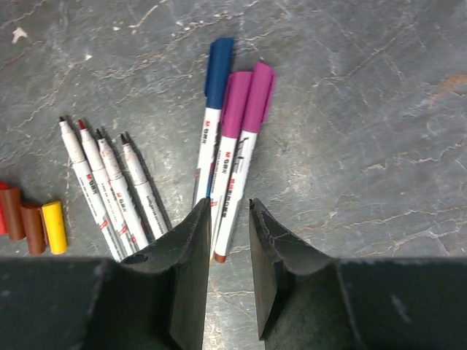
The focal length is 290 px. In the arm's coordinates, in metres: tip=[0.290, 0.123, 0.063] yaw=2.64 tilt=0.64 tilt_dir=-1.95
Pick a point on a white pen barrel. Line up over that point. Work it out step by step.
White pen barrel: pixel (156, 222)
Spot straight below the gripper: (235, 185)
Offset right in the picture: about -0.060 m
Offset up in the picture: about -0.032 m
Picture right, in the arm's axes = (cos(yaw), sin(yaw)) = (cos(2.64), sin(2.64)) = (-0.877, 0.481)
Picture up, in the arm's axes = (-sin(yaw), cos(yaw)) = (-0.481, -0.877)
Move = offset right * picture right + offset up * picture up = -0.060 * (-0.877, 0.481) + (-0.032) * (-0.481, -0.877) = (0.068, -0.001) m
Target = tip + move = (0.290, 0.123) + (0.068, -0.001) = (0.358, 0.122) m
Length of the move = sqrt(0.068^2 + (-0.001)^2) = 0.068 m
Lined up before moving (within 0.02 m)? 0.068 >= 0.02, so no
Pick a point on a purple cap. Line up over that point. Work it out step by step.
Purple cap: pixel (237, 89)
Spot straight below the gripper: (235, 185)
Offset right in the picture: about 0.000 m
Offset up in the picture: about 0.062 m
Picture right, in the arm's axes = (cos(yaw), sin(yaw)) = (cos(2.64), sin(2.64)) = (-0.877, 0.481)
Picture up, in the arm's axes = (-sin(yaw), cos(yaw)) = (-0.481, -0.877)
Move = offset right * picture right + offset up * picture up = 0.000 * (-0.877, 0.481) + 0.062 * (-0.481, -0.877) = (-0.030, -0.054) m
Target = tip + move = (0.290, 0.123) + (-0.030, -0.054) = (0.260, 0.069) m
Length of the move = sqrt((-0.030)^2 + (-0.054)^2) = 0.062 m
Lined up before moving (within 0.02 m)? 0.062 >= 0.02, so no
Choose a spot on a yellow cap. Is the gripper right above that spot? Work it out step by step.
Yellow cap: pixel (52, 214)
Spot straight below the gripper: (235, 185)
Offset right in the picture: about -0.136 m
Offset up in the picture: about -0.027 m
Picture right, in the arm's axes = (cos(yaw), sin(yaw)) = (cos(2.64), sin(2.64)) = (-0.877, 0.481)
Picture up, in the arm's axes = (-sin(yaw), cos(yaw)) = (-0.481, -0.877)
Move = offset right * picture right + offset up * picture up = -0.136 * (-0.877, 0.481) + (-0.027) * (-0.481, -0.877) = (0.132, -0.042) m
Target = tip + move = (0.290, 0.123) + (0.132, -0.042) = (0.422, 0.081) m
Length of the move = sqrt(0.132^2 + (-0.042)^2) = 0.139 m
Lined up (within 0.02 m)? 0.139 >= 0.02, so no
